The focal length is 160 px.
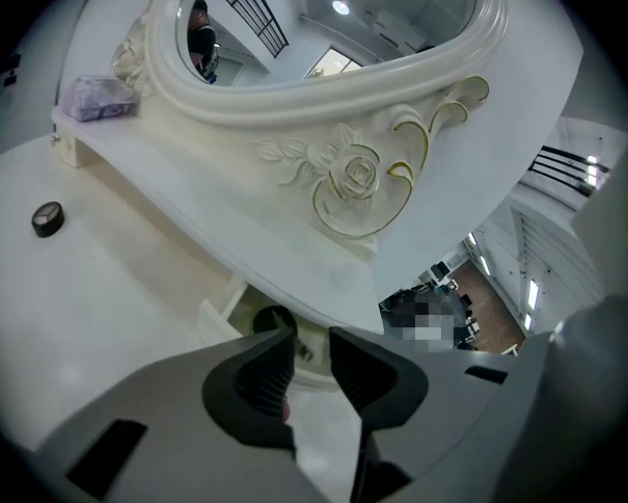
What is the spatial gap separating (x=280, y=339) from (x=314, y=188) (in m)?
0.174

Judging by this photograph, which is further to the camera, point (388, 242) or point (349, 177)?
point (388, 242)

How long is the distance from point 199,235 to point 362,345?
0.445ft

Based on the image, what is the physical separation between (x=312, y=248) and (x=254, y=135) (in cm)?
16.3

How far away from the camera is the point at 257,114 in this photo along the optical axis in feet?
0.460

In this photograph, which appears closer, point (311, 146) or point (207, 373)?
point (207, 373)

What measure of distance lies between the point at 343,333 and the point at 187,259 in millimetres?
201

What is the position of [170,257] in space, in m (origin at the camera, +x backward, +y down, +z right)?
(-0.155, 0.007, -0.178)

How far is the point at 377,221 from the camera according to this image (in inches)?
8.28

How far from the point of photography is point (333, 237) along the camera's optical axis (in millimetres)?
234

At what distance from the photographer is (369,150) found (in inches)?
6.09

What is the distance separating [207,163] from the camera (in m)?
0.176

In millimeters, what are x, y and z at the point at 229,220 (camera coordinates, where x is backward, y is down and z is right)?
(-137, -29, -80)

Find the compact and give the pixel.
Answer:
(48, 218)

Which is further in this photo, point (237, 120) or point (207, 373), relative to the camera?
point (237, 120)

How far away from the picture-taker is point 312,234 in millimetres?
220

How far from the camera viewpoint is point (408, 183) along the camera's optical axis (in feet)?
0.572

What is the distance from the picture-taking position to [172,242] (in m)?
0.166
